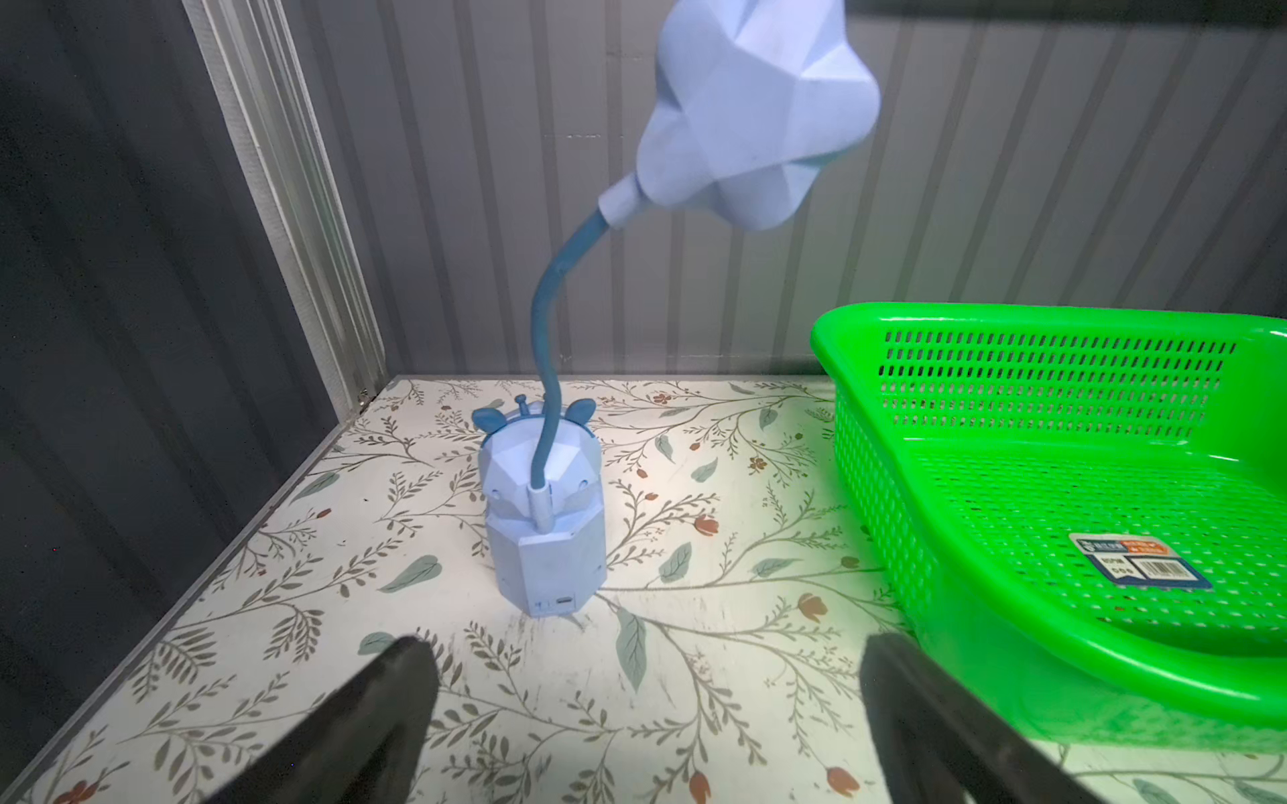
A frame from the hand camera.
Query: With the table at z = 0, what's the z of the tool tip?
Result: Approx. 12.1 centimeters.
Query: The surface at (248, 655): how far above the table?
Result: Approx. 0.0 centimeters.
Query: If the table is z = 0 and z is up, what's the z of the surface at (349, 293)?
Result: Approx. 7.0 centimeters.
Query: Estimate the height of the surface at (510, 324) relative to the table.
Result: Approx. 3.5 centimeters.
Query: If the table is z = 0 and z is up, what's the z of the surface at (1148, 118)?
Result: Approx. 20.7 centimeters.
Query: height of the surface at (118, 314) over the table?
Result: Approx. 11.6 centimeters.
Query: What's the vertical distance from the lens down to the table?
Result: Approx. 21.5 centimeters.
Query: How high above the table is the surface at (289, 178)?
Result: Approx. 16.4 centimeters.
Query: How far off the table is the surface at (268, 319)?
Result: Approx. 7.5 centimeters.
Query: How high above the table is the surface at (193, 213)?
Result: Approx. 15.3 centimeters.
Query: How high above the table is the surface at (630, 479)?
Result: Approx. 0.0 centimeters.
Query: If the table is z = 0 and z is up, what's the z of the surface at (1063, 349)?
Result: Approx. 7.6 centimeters.
